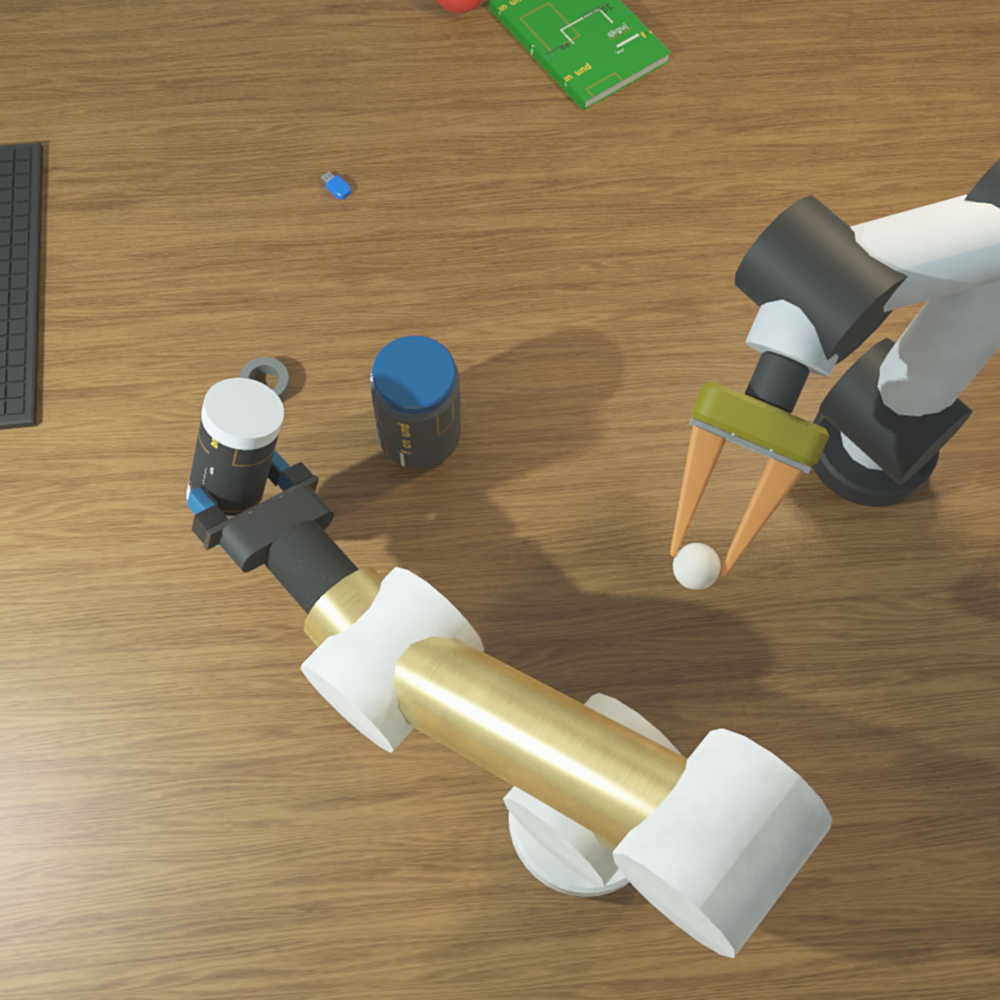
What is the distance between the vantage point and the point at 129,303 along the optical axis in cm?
140.0

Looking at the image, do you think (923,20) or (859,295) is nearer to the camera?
(859,295)

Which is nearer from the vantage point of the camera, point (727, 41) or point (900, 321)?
point (900, 321)

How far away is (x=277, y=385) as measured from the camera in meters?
1.342

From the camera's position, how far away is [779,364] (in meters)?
1.069

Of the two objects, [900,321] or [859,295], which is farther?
[900,321]

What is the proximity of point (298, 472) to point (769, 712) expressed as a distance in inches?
19.64

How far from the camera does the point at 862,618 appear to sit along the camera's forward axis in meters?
1.273

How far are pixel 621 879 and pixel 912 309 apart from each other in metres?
0.702

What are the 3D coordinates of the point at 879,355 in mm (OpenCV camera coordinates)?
(362, -138, 1232)

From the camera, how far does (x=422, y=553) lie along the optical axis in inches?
50.83

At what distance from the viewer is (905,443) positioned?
121.4 cm

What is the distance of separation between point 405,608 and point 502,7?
851mm

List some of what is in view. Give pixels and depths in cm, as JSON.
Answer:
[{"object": "bottle", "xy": [236, 443], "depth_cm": 107.8}, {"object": "book", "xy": [584, 43], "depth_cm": 153.9}]

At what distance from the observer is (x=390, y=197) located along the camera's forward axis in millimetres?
1463

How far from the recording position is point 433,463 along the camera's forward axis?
51.89 inches

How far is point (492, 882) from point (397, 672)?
0.254 m

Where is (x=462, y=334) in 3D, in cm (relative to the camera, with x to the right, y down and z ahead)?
(-4.0, -17.8, 139.3)
